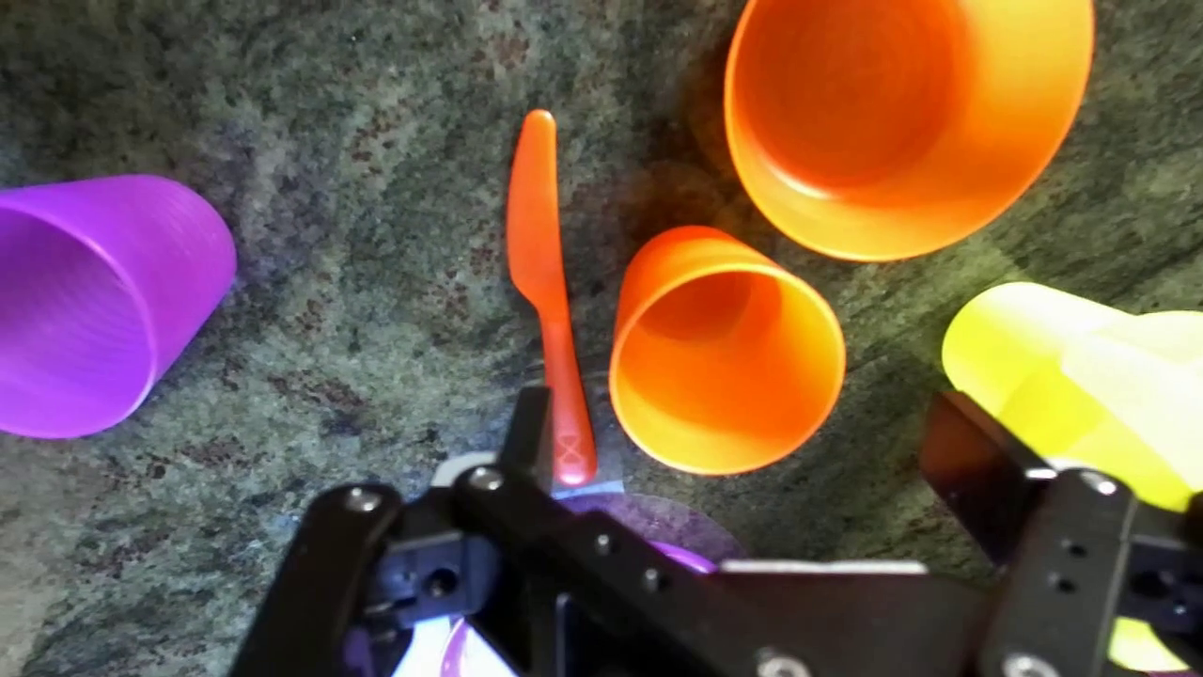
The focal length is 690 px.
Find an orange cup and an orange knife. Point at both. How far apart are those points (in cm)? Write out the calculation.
Orange cup: at (728, 367), depth ≈ 28.9 cm
Orange knife: at (555, 281), depth ≈ 29.2 cm
Difference across the image ≈ 8.1 cm
Depth difference = 29.2 − 28.9 = 0.3 cm
Distance = √(difference across the image² + depth difference²) = √(8.1² + 0.3²) = 8.1 cm
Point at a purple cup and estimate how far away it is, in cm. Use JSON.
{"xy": [102, 301], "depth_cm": 27.0}
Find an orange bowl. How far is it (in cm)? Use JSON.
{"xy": [902, 102], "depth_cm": 26.9}
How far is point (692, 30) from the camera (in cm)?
25.7
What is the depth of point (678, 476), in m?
0.34
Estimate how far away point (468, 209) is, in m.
0.28
